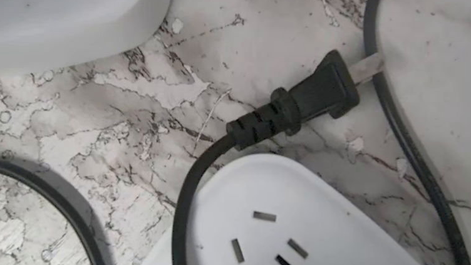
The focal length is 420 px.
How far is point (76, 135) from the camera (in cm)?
17.7
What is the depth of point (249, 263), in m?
0.138
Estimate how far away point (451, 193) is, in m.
0.163
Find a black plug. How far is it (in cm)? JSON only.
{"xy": [326, 92], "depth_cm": 14.5}
